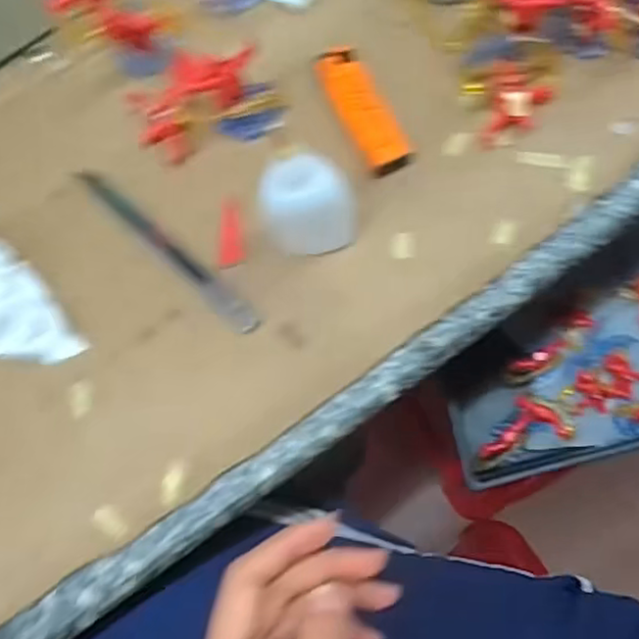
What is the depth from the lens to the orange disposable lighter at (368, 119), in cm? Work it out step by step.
Edges: (327, 51), (397, 168)
True size across the view ≈ 7.6 cm
Size in pixels = √((397 − 327)² + (168 − 51)²) = 136 px
Focal length ≈ 650 px
Depth = focal length × true size / size in pixels = 650 × 7.6 / 136 = 36.3 cm
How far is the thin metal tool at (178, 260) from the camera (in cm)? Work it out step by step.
Edges: (84, 170), (256, 328)
True size across the view ≈ 12.6 cm
Size in pixels = √((256 − 84)² + (328 − 170)²) = 234 px
Depth = focal length × true size / size in pixels = 650 × 12.6 / 234 = 35.0 cm
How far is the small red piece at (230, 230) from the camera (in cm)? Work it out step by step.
Edges: (231, 201), (231, 267)
True size across the view ≈ 3.6 cm
Size in pixels = 267 − 201 = 66 px
Depth = focal length × true size / size in pixels = 650 × 3.6 / 66 = 35.5 cm
